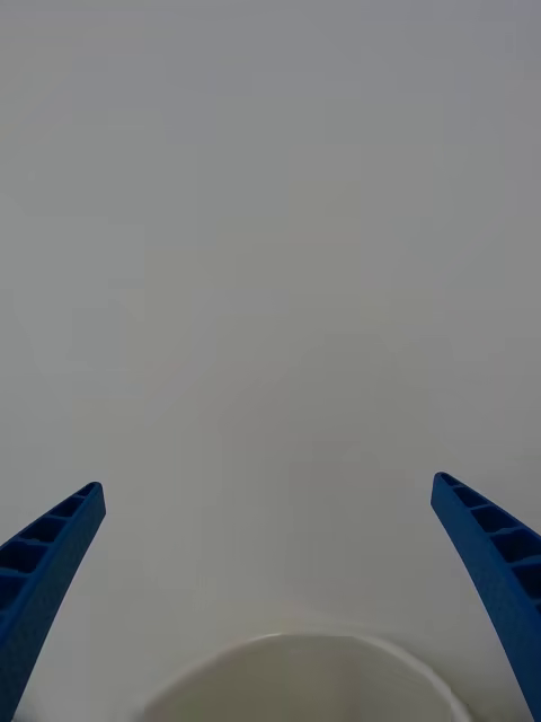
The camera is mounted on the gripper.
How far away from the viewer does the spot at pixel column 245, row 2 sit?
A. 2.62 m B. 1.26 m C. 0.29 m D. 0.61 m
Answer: C
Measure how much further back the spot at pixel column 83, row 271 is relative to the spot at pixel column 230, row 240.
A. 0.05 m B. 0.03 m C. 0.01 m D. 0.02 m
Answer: A
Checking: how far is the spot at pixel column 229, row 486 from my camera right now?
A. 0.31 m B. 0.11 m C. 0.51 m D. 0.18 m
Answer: A
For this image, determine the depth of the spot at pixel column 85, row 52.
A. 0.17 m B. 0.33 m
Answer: B
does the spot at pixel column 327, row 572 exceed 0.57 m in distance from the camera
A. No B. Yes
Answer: A
